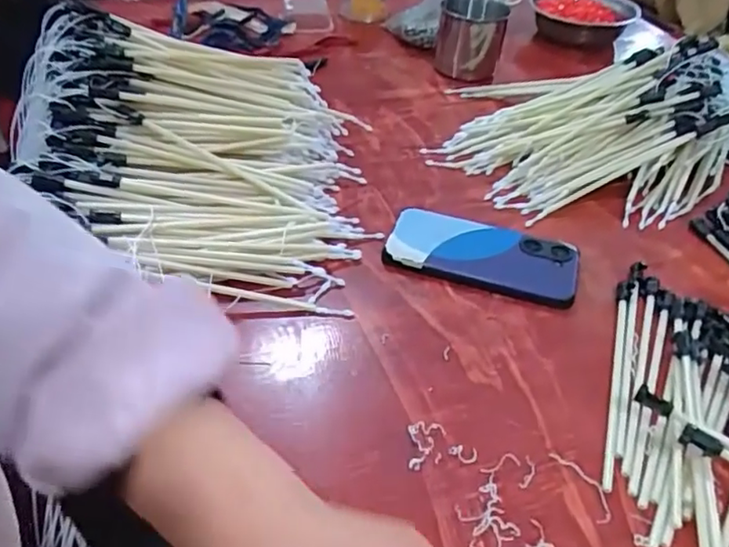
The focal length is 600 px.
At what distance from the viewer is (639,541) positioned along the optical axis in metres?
0.355

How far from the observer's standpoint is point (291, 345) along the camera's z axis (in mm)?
450

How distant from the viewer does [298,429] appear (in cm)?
39.9

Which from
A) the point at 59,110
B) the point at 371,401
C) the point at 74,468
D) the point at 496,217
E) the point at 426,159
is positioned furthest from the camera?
the point at 426,159

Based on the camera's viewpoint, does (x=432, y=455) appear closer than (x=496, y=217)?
Yes

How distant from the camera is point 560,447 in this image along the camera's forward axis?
0.399 metres

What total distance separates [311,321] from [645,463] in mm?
252

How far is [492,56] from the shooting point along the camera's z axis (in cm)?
84.4

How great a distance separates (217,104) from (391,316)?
0.264 meters

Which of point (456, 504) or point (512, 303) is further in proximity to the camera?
point (512, 303)

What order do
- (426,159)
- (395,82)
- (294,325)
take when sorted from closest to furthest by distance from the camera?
(294,325) < (426,159) < (395,82)

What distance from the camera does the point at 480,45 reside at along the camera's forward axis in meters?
0.842

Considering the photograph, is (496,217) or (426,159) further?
(426,159)

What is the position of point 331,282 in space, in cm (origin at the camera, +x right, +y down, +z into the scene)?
(-2.8, 0.8, 50.3)

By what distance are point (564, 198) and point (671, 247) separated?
109mm

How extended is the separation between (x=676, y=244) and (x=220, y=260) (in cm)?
42.3

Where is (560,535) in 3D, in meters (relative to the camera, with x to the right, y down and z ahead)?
(0.115, 0.155, 0.354)

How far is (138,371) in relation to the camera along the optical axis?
249 mm

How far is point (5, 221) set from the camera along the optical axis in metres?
0.269

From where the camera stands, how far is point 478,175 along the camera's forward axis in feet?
2.117

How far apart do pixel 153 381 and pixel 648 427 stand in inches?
12.94

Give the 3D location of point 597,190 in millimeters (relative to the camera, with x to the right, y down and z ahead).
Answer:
(241, -85, 621)

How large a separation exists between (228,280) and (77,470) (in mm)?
248
